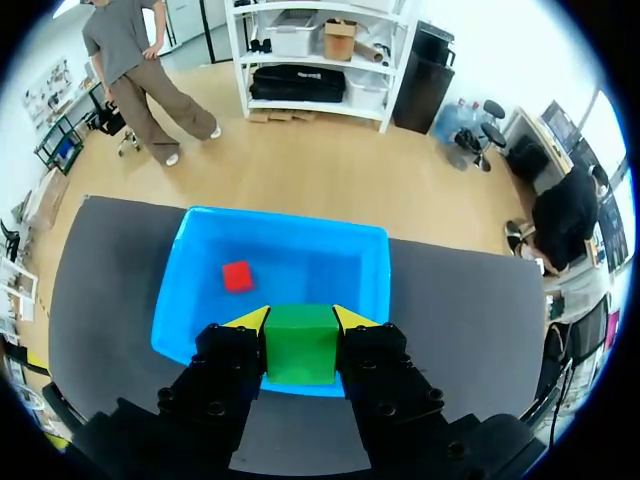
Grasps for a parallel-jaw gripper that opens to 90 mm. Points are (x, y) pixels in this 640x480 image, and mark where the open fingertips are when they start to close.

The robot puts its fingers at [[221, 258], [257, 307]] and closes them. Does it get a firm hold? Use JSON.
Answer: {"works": true}

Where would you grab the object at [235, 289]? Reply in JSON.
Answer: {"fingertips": [[222, 284], [262, 274]]}

